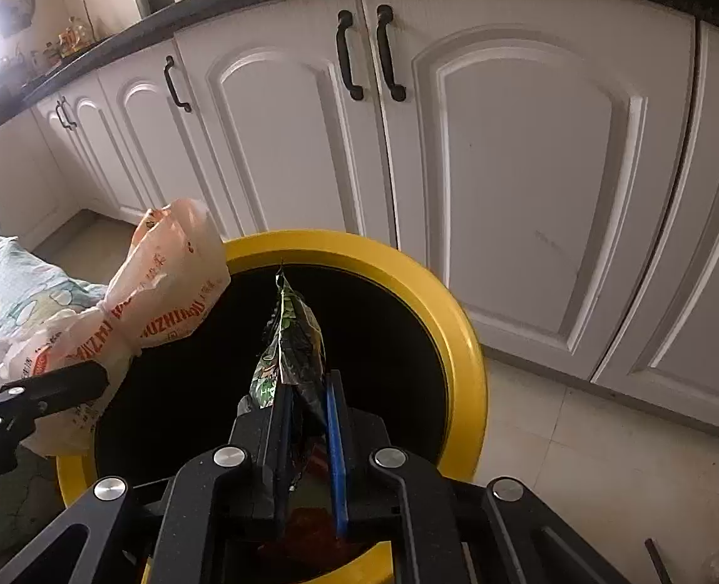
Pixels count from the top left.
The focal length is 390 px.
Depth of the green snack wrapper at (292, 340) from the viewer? about 5.0in
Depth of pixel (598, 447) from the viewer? about 22.1in
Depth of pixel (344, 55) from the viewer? about 16.4in
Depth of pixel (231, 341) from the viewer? about 12.7in
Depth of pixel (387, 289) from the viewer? about 10.4in
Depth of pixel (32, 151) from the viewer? about 44.3in
